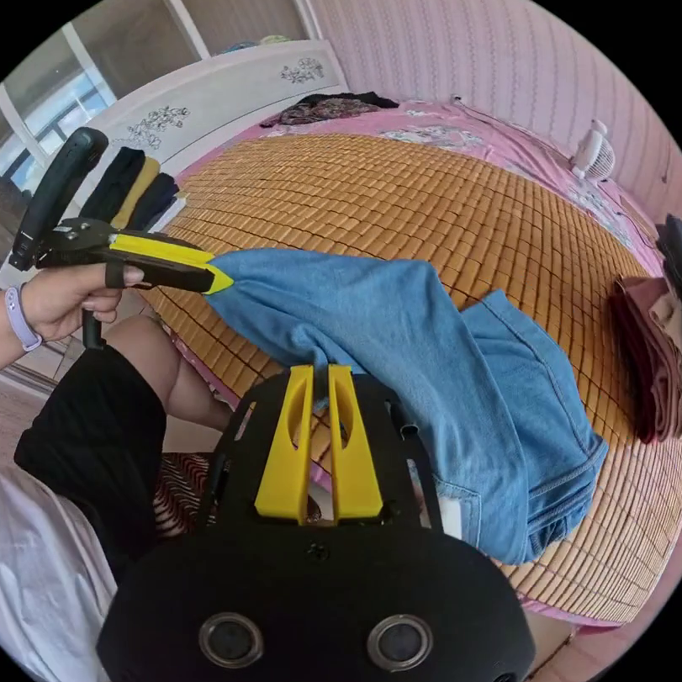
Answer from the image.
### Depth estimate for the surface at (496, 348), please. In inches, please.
Depth: 8.9in.

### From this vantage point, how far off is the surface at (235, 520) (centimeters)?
That's 4.7cm.

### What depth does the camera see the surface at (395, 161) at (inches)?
The surface at (395, 161) sits about 19.5in away.

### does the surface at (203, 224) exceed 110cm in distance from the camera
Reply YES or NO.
NO

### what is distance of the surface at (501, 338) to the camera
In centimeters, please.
Somewhere near 23.3cm.

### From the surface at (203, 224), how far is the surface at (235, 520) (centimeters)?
Somewhere around 60.0cm.

